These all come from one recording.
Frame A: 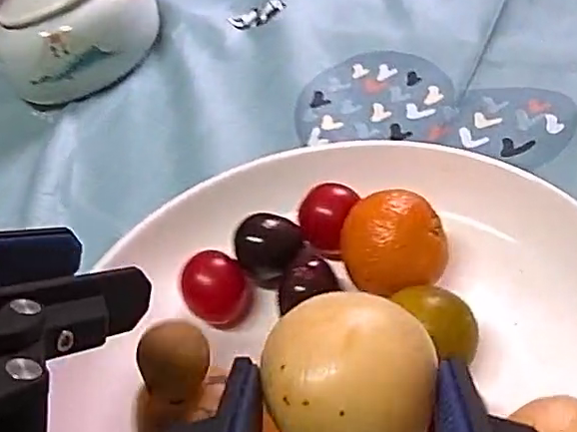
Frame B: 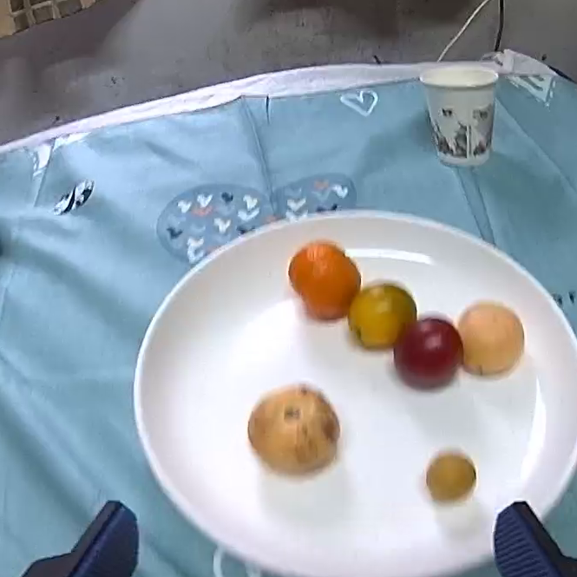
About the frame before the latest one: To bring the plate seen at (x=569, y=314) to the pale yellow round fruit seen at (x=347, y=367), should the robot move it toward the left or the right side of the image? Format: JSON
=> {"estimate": "left"}
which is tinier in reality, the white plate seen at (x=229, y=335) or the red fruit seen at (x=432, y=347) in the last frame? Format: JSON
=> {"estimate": "red fruit"}
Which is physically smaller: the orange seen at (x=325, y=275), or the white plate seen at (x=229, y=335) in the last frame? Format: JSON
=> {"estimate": "orange"}
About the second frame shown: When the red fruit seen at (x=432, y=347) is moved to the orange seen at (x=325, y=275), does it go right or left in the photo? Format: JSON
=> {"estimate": "left"}
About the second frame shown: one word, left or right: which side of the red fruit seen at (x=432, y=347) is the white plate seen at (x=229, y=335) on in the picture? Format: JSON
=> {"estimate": "left"}
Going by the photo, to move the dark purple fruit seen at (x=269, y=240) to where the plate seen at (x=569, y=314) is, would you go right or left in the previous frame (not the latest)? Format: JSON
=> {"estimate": "right"}
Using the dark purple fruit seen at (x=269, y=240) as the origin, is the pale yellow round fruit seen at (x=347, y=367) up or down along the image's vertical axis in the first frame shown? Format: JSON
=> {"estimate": "down"}
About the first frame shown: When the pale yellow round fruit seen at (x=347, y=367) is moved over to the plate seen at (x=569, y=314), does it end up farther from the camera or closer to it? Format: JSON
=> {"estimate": "farther"}
